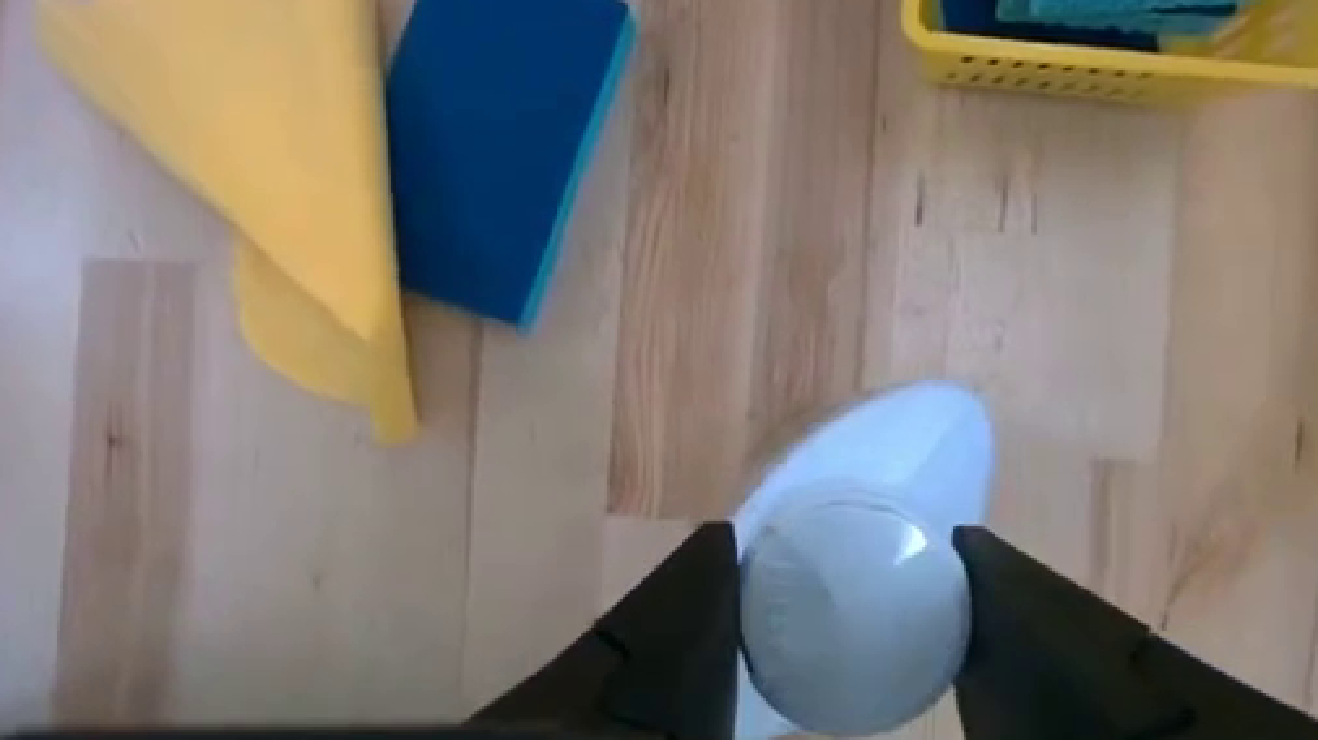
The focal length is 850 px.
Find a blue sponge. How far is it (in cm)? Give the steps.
Position in the image: (514, 48)
Edge pixels: (387, 100), (581, 169)
Apparent span = √((581 - 387)² + (169 - 100)²) = 206 px
True span ≈ 6.5 cm
Distance = focal length · true span / apparent span = 850 · 6.5 / 206 = 26.8 cm
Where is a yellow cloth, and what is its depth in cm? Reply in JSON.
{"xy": [220, 45], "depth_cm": 25.4}
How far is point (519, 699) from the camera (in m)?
0.06
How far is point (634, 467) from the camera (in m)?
0.27
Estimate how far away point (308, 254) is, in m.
0.24
